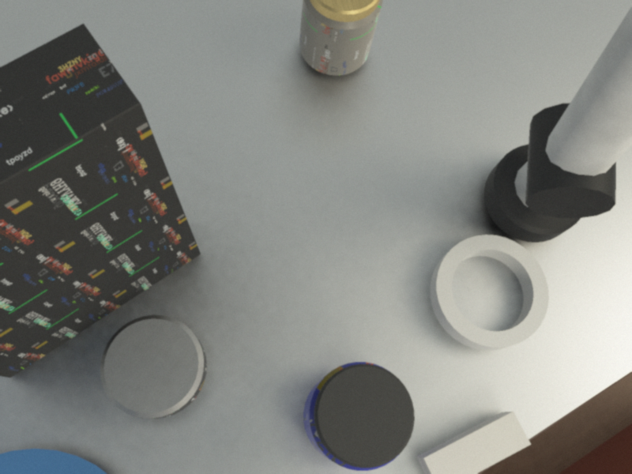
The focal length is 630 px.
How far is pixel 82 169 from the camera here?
32.7 cm

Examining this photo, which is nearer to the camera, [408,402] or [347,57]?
[408,402]

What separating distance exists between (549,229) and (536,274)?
0.043 meters

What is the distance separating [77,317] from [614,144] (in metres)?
0.436

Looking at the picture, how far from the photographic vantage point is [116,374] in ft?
1.689

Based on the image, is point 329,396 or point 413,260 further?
point 413,260

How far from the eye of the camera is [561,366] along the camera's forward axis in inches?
22.81

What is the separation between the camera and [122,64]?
2.082 feet

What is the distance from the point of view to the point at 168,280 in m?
0.576

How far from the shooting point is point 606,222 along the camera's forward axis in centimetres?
62.4

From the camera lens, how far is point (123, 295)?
54.3 centimetres

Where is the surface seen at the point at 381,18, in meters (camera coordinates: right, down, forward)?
(0.070, -0.234, 0.673)

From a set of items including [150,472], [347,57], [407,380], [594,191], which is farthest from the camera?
[347,57]

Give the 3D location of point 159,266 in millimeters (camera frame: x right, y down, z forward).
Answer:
(-134, 26, 540)

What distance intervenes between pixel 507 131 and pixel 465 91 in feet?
0.199

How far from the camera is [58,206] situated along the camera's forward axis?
343 millimetres

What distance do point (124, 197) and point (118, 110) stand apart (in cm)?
8.9

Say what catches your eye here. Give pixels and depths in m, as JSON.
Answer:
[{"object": "block", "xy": [476, 447], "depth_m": 0.527}, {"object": "jar", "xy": [359, 416], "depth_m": 0.450}, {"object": "can", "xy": [153, 367], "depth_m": 0.519}]
